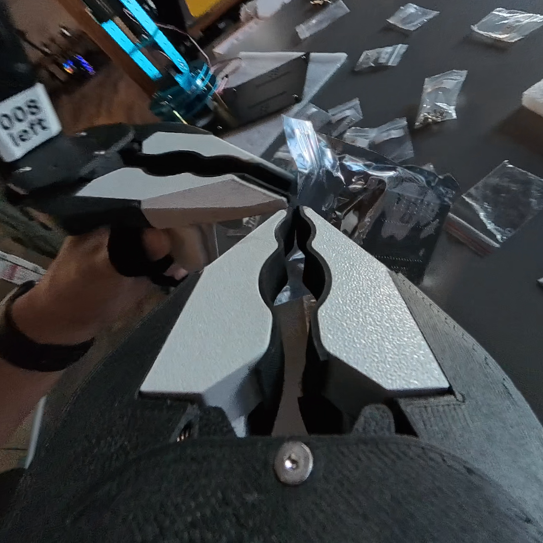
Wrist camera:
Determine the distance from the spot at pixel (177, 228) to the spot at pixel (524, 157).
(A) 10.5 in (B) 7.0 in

A

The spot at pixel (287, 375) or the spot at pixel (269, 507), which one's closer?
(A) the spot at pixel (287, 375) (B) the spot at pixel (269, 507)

B

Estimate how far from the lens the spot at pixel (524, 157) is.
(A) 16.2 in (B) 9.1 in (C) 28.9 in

B

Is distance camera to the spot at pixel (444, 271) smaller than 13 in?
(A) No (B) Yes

B

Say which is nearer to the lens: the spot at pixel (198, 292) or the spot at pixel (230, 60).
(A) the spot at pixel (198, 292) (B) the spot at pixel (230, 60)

A

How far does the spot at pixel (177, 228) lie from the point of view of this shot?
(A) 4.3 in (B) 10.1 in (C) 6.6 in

C

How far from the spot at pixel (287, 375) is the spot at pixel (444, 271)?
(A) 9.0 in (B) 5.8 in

B

